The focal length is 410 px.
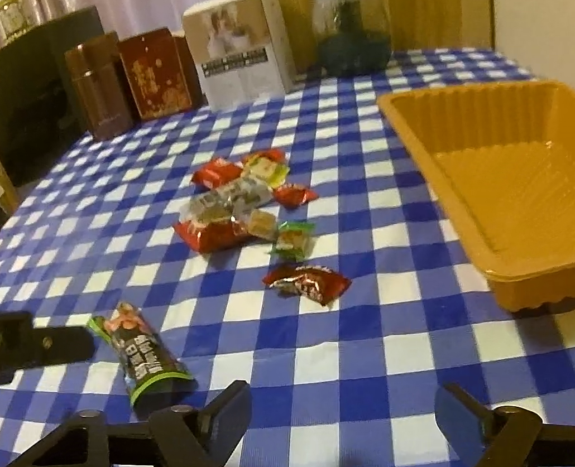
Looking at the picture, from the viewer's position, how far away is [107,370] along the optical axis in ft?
0.921

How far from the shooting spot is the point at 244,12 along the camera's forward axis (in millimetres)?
579

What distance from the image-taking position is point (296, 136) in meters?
0.520

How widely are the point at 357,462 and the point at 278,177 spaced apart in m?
0.307

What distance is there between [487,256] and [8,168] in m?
1.223

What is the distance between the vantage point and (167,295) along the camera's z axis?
0.334m

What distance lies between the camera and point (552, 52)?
0.491 metres

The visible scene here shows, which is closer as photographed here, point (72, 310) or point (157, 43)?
point (72, 310)

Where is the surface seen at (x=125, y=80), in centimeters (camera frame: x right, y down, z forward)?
(-30.8, -29.3, 70.9)

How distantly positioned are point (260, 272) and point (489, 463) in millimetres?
270

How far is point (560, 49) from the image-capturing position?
1.526ft

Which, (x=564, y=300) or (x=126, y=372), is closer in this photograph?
(x=564, y=300)

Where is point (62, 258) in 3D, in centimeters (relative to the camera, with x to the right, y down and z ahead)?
(-26.0, 2.1, 43.1)

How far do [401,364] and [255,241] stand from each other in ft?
0.576

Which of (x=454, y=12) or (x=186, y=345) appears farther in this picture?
(x=454, y=12)

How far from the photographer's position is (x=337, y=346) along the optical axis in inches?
9.74

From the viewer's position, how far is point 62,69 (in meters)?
0.839
